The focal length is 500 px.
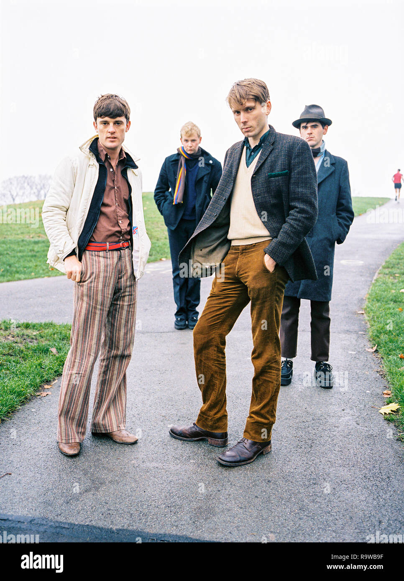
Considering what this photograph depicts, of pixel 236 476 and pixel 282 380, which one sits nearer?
pixel 236 476

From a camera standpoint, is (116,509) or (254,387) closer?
(116,509)

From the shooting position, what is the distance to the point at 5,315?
742 centimetres

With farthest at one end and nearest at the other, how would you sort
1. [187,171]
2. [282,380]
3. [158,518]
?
1. [187,171]
2. [282,380]
3. [158,518]

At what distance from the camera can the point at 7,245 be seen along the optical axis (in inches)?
566

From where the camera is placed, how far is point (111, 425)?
360cm

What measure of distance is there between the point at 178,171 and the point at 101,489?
440 cm

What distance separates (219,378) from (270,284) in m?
0.76

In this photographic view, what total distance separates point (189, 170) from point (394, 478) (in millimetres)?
4486

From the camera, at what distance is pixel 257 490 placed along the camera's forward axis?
116 inches

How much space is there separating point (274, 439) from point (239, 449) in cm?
47

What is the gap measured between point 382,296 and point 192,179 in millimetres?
3772

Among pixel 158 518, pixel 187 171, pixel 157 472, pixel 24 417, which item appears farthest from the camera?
pixel 187 171

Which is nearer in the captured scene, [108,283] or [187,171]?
[108,283]

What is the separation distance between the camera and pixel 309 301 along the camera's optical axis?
8.37 m

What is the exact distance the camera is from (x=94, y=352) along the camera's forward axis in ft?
11.2

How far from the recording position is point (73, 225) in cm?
330

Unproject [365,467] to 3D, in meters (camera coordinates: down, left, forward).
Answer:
(1.13, -1.05, 3.21)

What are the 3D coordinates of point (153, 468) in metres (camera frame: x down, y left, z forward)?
(1.13, 0.31, 3.19)

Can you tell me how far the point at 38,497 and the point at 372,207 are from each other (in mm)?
31785

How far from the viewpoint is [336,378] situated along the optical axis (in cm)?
486

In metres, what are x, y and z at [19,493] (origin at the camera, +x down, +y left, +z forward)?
(1.17, 1.05, 2.90)

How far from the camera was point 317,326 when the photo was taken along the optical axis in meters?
4.77
